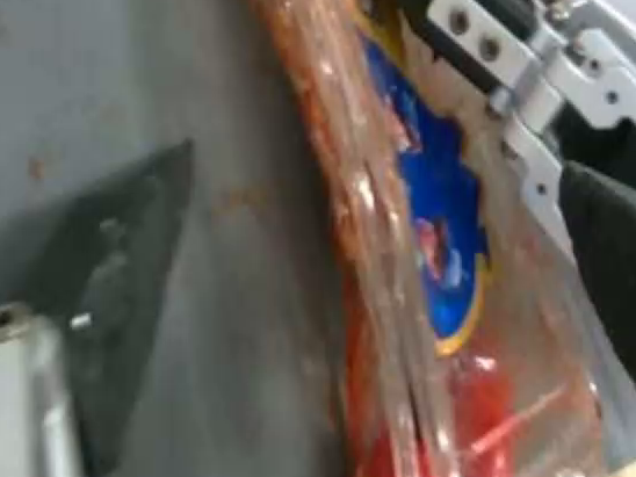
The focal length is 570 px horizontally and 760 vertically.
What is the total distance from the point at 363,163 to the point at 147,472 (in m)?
0.06

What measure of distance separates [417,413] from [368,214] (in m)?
0.03

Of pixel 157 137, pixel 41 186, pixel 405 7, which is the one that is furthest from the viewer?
pixel 405 7

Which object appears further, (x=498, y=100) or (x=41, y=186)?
(x=498, y=100)

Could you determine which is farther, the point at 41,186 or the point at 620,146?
the point at 620,146

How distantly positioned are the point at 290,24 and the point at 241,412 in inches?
2.67

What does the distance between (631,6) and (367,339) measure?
30.6 centimetres

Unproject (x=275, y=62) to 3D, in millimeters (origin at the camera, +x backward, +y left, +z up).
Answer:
(-165, 12, 39)

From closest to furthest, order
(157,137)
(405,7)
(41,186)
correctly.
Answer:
(41,186), (157,137), (405,7)

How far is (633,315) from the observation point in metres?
0.10

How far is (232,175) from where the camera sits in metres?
0.14

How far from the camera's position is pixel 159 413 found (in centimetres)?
10.6

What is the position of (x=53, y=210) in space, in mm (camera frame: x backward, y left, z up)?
(-101, 47, 4)

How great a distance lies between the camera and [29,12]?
0.11m

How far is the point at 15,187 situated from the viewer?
9.7 cm

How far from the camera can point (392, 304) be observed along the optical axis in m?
0.12

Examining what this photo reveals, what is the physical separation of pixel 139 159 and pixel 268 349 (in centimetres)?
4.3

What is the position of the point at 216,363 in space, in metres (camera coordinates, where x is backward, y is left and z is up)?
(-0.119, 0.021, -0.019)

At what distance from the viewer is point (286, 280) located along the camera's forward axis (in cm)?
14.2

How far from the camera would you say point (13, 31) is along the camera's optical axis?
0.345 ft

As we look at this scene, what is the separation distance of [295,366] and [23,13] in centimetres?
8.1

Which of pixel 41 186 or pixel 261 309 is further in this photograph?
pixel 261 309

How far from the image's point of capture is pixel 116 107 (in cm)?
11.8
